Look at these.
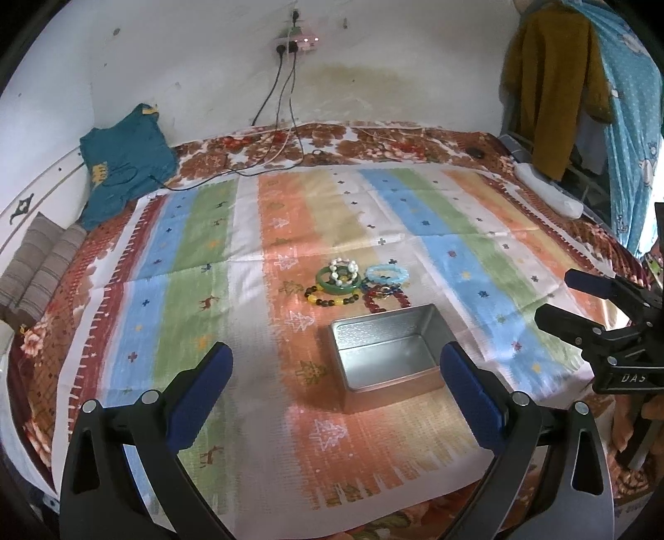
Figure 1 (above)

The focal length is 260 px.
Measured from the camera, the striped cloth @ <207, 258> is 44.9 cm away.
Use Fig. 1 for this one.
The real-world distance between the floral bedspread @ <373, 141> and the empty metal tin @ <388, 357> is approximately 90.4 cm.
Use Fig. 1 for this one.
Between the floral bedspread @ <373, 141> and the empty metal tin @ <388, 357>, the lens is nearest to the empty metal tin.
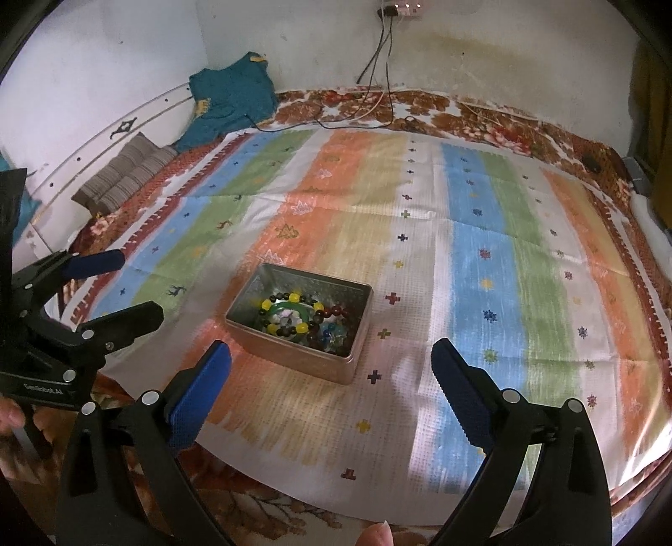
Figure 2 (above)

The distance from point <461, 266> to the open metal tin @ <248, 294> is 30.3 cm.
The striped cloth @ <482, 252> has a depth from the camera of 37.1 cm.
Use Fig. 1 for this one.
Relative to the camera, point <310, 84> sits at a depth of 85.4 cm.
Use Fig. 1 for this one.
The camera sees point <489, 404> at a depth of 6.5 cm.
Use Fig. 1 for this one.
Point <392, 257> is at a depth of 47.8 cm.
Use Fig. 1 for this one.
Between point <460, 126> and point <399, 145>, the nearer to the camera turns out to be point <399, 145>.
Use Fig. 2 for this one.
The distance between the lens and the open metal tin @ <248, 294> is 29.2 cm.
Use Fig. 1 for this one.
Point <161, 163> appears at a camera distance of 70.6 cm.
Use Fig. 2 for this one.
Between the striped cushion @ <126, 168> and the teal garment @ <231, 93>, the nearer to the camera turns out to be the striped cushion.
